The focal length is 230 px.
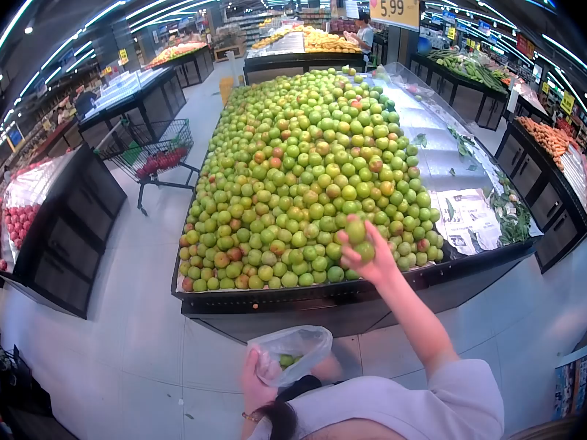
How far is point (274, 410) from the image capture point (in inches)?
8.50

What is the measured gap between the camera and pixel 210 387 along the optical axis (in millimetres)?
1063

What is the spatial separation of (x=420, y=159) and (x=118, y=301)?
2.158 meters

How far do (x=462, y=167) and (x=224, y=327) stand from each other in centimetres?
122.3

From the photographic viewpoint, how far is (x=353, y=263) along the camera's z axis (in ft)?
1.214

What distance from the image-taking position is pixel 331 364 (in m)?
1.147

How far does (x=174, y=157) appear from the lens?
156.3 centimetres

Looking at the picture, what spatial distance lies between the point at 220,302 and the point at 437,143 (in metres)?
0.978

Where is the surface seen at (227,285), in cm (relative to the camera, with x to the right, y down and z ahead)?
(-17.3, 17.1, 55.4)

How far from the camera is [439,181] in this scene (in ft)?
2.307

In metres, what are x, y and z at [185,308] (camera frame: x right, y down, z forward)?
(-0.339, 0.279, 0.617)

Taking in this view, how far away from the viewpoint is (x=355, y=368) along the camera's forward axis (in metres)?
1.117

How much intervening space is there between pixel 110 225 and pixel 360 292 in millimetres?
2389

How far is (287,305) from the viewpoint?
0.659 metres

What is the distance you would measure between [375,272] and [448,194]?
560mm

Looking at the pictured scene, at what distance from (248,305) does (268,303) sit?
2.36 inches

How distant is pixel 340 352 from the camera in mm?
1186

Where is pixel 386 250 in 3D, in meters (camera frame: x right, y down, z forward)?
(0.163, 0.052, 0.367)
